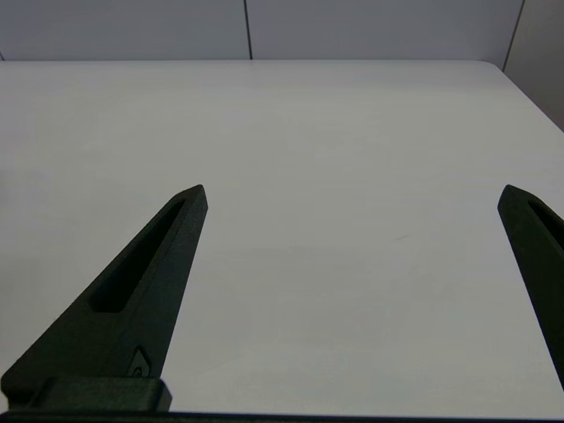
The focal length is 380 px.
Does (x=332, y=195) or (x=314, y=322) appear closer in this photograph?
(x=314, y=322)

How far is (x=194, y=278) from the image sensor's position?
12.10 inches

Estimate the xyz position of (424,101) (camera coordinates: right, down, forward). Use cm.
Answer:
(19.4, -14.9, 49.9)

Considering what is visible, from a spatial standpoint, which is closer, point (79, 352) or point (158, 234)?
point (79, 352)

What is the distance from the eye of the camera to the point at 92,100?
0.57 metres

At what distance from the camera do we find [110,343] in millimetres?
79

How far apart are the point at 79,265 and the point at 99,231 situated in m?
0.04

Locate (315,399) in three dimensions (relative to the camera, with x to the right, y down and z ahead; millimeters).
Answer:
(21, 116, 231)

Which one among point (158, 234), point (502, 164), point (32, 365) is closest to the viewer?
point (32, 365)

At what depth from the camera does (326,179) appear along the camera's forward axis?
1.265ft

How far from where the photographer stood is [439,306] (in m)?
0.27

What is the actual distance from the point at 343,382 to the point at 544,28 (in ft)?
1.97

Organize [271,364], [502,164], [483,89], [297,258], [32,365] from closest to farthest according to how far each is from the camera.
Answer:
[32,365] → [271,364] → [297,258] → [502,164] → [483,89]

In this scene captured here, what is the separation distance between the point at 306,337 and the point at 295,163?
0.20 m

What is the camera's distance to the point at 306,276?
0.30 m

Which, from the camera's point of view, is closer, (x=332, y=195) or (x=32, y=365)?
(x=32, y=365)

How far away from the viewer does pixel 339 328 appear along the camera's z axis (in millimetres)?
263

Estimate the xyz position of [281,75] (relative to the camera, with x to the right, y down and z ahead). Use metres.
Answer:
(0.001, -0.212, 0.593)

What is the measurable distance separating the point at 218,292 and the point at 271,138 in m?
0.22

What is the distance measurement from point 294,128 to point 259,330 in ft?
0.90

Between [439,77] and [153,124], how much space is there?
0.41 m

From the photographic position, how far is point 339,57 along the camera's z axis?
0.63 m

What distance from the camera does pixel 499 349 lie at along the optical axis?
23.8 centimetres
